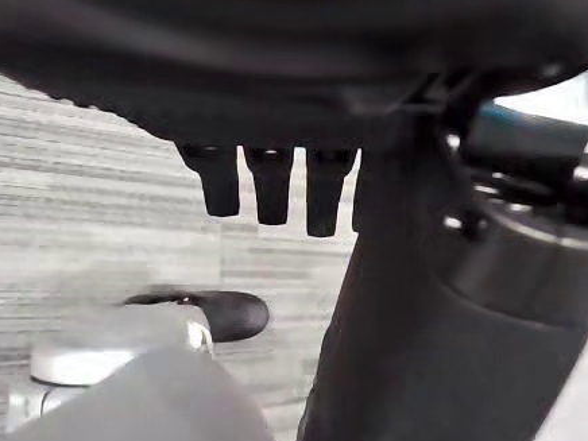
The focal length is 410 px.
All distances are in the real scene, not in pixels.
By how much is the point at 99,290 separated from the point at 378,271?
57.4 cm

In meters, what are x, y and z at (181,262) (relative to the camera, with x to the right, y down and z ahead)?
(-0.162, 0.061, 0.600)

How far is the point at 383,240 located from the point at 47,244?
58.5cm

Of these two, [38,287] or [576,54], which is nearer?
[576,54]

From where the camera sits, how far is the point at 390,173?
6.3 cm

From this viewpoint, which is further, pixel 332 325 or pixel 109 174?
pixel 109 174

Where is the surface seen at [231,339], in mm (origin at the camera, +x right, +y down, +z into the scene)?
(-85, 162, 553)

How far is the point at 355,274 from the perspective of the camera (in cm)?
7.0

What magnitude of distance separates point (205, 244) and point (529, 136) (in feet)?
1.930

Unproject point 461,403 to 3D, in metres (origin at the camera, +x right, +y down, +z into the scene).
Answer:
(0.027, 0.029, 0.062)

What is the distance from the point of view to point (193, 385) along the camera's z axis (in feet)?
0.638

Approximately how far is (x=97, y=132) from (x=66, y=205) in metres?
0.106

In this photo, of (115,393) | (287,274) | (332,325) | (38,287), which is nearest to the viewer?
(332,325)

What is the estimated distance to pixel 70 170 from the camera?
1.842ft

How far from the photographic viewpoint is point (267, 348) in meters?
0.636

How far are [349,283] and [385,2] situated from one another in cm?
4.6

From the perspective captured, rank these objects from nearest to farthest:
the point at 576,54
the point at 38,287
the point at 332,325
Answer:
the point at 576,54, the point at 332,325, the point at 38,287

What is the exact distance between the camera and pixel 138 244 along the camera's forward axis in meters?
0.582

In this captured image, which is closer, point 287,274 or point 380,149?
point 380,149

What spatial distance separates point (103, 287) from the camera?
1.845ft

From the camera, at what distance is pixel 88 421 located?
147 mm

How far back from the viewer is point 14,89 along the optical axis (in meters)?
0.550

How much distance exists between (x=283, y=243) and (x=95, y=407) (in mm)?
504
